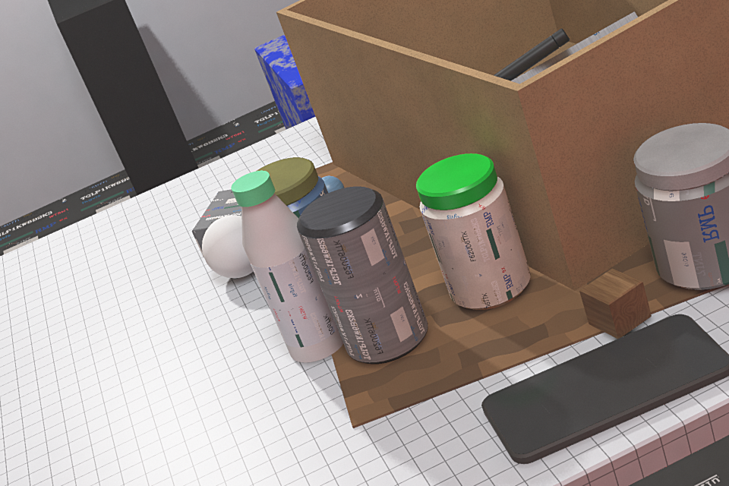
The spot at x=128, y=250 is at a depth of 125.0 centimeters.
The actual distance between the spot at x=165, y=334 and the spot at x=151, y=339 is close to 1.3 centimeters.
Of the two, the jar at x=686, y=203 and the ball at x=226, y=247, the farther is the ball.
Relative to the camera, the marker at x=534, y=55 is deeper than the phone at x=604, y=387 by 26.9 centimeters.
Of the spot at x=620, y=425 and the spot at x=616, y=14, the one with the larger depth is the spot at x=616, y=14.
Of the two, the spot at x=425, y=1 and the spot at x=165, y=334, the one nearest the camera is the spot at x=165, y=334.
